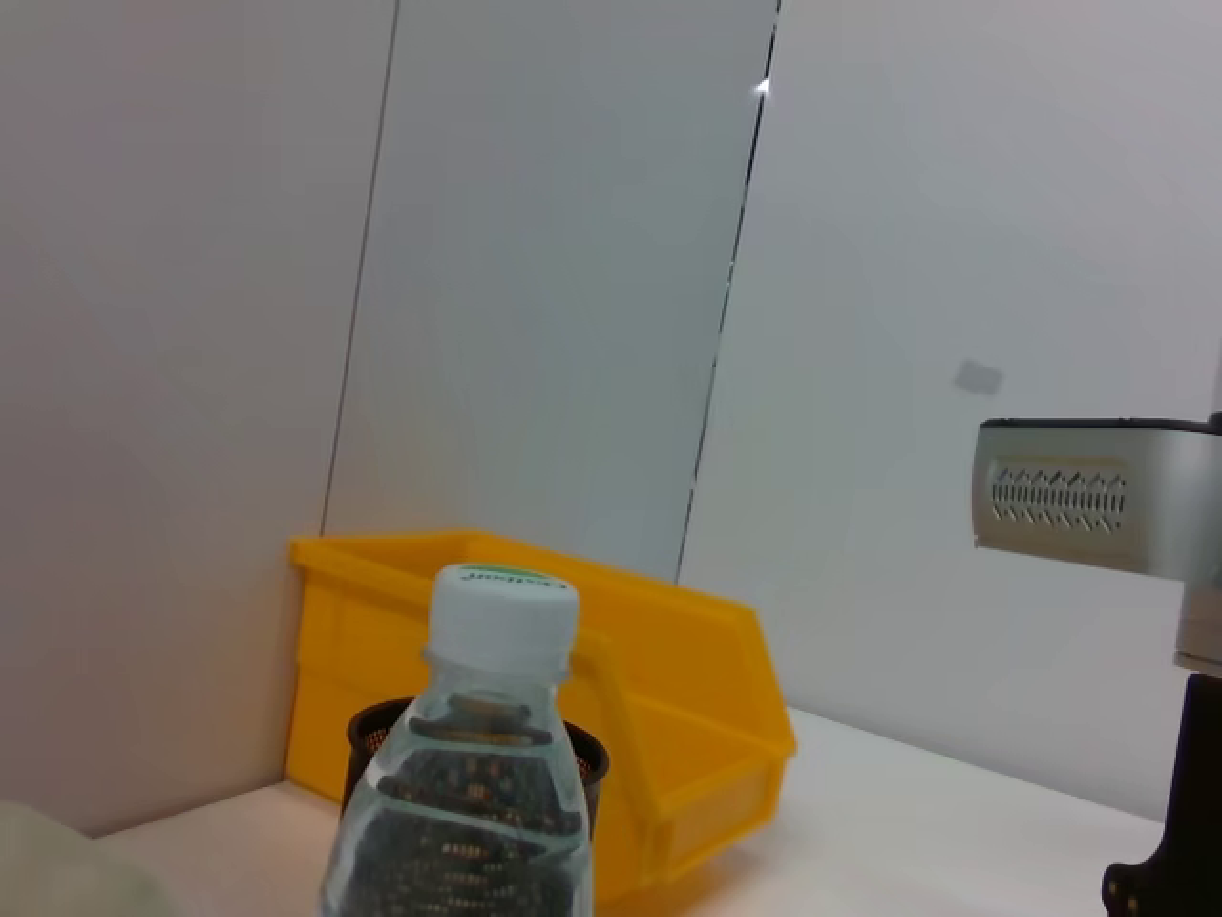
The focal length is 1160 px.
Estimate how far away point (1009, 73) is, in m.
0.797
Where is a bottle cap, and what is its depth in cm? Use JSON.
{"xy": [499, 619], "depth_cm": 23.3}
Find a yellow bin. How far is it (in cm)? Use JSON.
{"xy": [673, 682], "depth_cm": 59.3}
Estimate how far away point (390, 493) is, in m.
0.604
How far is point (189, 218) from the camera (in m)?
0.469
